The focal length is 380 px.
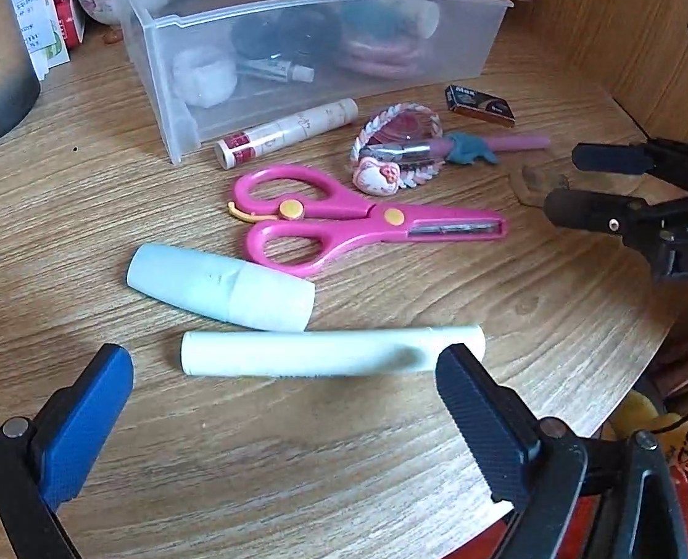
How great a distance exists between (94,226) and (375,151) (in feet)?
0.459

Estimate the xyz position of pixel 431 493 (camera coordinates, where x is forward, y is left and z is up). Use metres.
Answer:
(0.117, -0.033, -0.075)

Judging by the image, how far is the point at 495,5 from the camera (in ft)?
0.653

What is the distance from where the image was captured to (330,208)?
163mm

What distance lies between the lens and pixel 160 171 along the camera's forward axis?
0.557 feet

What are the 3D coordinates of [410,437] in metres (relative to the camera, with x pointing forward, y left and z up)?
(0.126, -0.025, -0.056)

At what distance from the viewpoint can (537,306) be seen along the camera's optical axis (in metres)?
0.163

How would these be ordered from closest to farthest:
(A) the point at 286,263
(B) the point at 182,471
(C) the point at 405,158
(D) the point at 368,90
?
(B) the point at 182,471, (A) the point at 286,263, (C) the point at 405,158, (D) the point at 368,90

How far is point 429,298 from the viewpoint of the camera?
0.156 m

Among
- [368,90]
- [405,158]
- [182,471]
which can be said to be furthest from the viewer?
[368,90]

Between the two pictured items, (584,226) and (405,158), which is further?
(405,158)

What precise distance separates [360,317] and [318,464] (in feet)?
0.190

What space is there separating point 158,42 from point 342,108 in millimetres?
108

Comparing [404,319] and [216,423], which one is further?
[404,319]

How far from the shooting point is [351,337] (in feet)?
0.421

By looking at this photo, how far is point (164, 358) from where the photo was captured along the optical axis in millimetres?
126

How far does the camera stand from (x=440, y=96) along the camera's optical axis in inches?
9.52

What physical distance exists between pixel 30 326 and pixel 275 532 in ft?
0.414

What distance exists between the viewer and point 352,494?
0.113 m

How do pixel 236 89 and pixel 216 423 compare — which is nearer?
pixel 216 423

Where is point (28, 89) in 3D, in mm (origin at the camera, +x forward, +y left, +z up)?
(168, 215, 129)

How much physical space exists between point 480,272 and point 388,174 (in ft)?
0.203

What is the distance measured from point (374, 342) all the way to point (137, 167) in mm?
146
